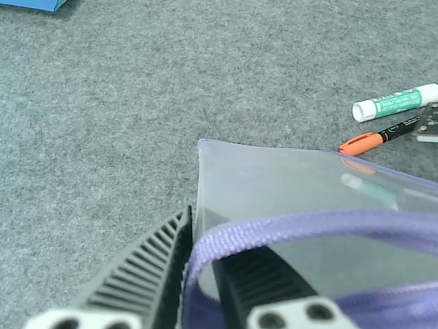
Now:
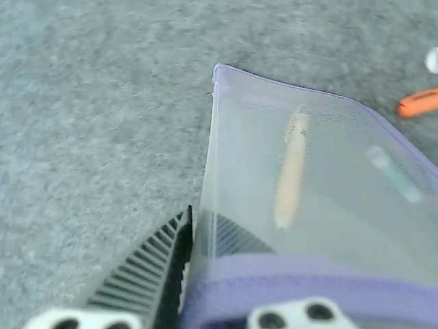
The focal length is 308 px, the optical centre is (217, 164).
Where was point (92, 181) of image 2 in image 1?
[71, 259]
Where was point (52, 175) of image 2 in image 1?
[33, 259]
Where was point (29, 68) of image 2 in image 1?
[18, 166]
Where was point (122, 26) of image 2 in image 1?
[100, 123]
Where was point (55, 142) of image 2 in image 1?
[38, 227]
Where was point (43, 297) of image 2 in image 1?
out of view
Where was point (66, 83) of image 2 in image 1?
[51, 174]
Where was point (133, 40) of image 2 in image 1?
[109, 132]
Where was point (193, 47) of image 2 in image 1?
[159, 131]
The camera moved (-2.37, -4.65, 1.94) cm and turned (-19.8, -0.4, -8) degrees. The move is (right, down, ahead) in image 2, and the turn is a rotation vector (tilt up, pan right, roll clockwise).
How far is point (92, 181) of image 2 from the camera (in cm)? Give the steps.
Match in image 1: (71, 259)
Lens distortion: small
Corrected for the turn = (71, 259) rotated by (19.8, 0.4, 8) degrees = (74, 130)
Parallax in y = 130 - 181 = -51 px
Pixels from centre = 130 - 164 = -34 px
Depth = (focal length * move down - pixels from centre * move ahead) / parallax = (308 * (-4.65) - (-34) * 1.94) / (-51) = (-1432.2 - (-65.96)) / (-51) = -1366.24 / (-51) = 26.8 cm
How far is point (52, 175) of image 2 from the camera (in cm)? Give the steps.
Match in image 1: (33, 259)
Lens distortion: small
Corrected for the turn = (33, 259) rotated by (19.8, 0.4, 8) degrees = (38, 125)
Parallax in y = 125 - 175 = -50 px
Pixels from centre = 125 - 164 = -39 px
Depth = (focal length * move down - pixels from centre * move ahead) / parallax = (308 * (-4.65) - (-39) * 1.94) / (-50) = (-1432.2 - (-75.66)) / (-50) = -1356.54 / (-50) = 27.1 cm
